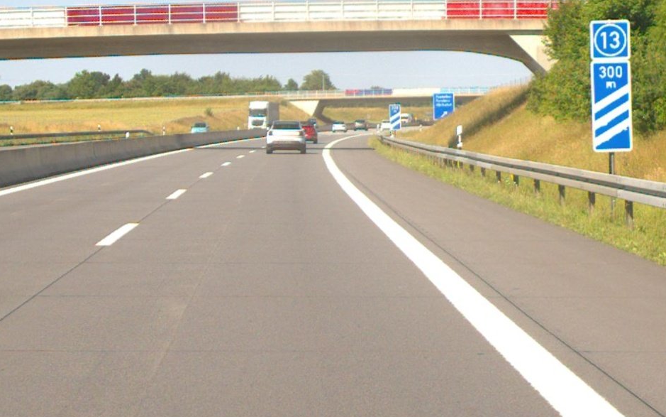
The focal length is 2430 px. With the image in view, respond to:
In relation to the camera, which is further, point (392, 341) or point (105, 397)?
point (392, 341)

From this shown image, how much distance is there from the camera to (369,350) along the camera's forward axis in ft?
52.1

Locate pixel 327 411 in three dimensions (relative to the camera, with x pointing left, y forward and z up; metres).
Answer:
(0.03, 12.52, -1.04)

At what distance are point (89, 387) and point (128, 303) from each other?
589cm

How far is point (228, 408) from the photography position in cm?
1270

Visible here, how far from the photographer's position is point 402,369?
1462cm

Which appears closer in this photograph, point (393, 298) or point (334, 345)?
point (334, 345)

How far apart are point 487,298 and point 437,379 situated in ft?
21.3

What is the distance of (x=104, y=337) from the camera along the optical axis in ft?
54.5

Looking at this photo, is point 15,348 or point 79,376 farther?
point 15,348

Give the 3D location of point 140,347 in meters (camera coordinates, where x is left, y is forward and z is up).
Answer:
(1.27, 16.10, -0.91)

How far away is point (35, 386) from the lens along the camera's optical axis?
13684 millimetres

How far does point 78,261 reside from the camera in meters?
25.3

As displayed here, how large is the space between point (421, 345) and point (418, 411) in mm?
3702

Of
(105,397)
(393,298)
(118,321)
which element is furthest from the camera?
(393,298)

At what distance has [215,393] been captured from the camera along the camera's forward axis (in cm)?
1331

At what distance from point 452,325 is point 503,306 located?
1.90 m

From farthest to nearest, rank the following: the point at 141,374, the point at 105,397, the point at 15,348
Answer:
1. the point at 15,348
2. the point at 141,374
3. the point at 105,397

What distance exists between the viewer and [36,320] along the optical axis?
1798cm

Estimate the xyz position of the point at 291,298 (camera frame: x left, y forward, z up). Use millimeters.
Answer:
(339, 20085, -734)

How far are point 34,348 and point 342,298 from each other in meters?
4.71

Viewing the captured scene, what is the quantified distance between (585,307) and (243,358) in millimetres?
4892

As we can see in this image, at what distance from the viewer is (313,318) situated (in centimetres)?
1831
